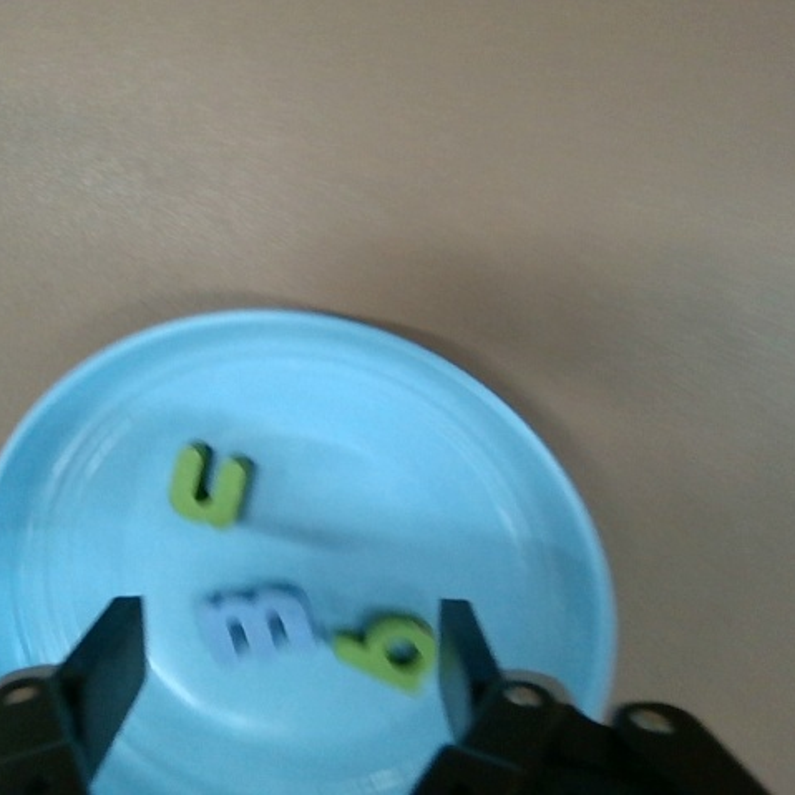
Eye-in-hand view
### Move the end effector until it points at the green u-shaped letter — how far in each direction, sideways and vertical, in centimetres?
left: 2.2, then up: 2.8

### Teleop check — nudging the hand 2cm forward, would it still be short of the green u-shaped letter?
yes

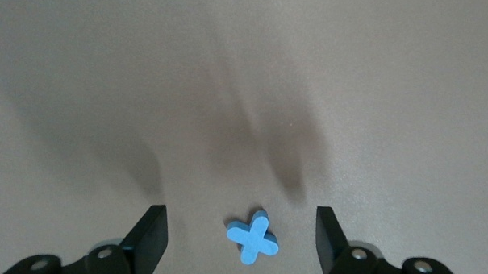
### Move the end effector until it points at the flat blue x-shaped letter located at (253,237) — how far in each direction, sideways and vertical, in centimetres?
right: 0.7, then down: 0.6

